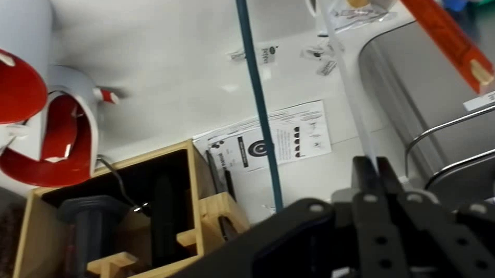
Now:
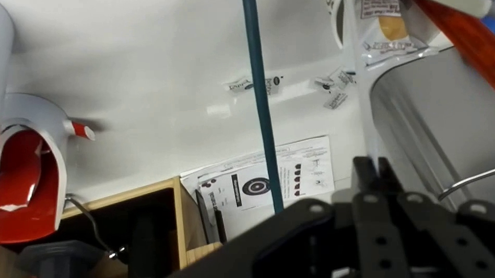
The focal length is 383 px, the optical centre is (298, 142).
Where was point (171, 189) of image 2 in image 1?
[185, 150]
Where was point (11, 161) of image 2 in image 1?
[54, 121]
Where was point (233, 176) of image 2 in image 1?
[239, 138]
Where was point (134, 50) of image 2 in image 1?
[149, 26]
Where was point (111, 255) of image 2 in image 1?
[136, 209]
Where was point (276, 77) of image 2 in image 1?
[272, 47]
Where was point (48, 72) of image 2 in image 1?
[79, 46]
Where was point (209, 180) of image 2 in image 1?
[218, 141]
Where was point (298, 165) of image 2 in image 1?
[297, 128]
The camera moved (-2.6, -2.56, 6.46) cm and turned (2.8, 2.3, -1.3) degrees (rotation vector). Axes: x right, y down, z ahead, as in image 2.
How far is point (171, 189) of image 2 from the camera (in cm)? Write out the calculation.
Same point in image 1: (185, 150)
Lens distortion: small
With the camera's turn undone = (185, 150) rotated by (-2.8, -2.3, 1.3) degrees = (167, 166)
Parallax in y = 166 − 189 = -23 px
Pixels from centre = 166 − 142 = 24 px
Depth = (focal length × move down − pixels from centre × move ahead) / parallax = (383 × (-2.56) − 24 × 6.46) / (-23) = (-980.48 − 155.04) / (-23) = -1135.52 / (-23) = 49.4 cm
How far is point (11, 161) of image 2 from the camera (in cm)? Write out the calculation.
Same point in image 1: (54, 121)
Lens distortion: small
With the camera's turn undone = (54, 121) rotated by (-2.8, -2.3, 1.3) degrees = (33, 134)
Parallax in y = 134 − 161 = -27 px
Pixels from centre = 134 − 142 = -8 px
Depth = (focal length × move down − pixels from centre × move ahead) / parallax = (383 × (-2.56) − (-8) × 6.46) / (-27) = (-980.48 − (-51.68)) / (-27) = -928.8 / (-27) = 34.4 cm
